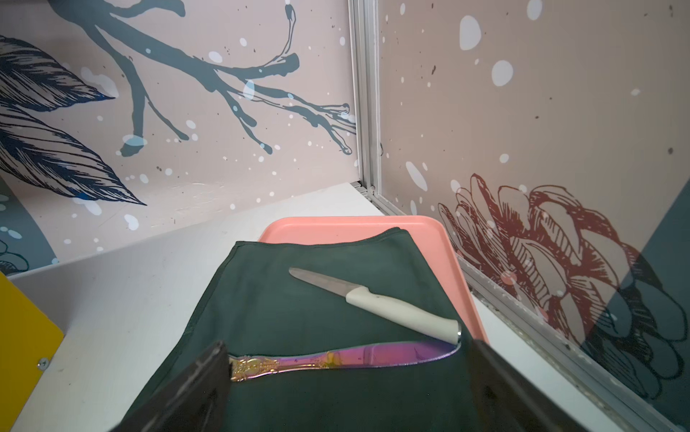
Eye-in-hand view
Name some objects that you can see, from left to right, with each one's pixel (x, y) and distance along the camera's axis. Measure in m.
1. dark green cloth: [252, 303]; 0.263 m
2. iridescent purple table knife: [401, 354]; 0.209 m
3. white handled knife: [404, 314]; 0.230 m
4. pink plastic tray: [431, 238]; 0.345 m

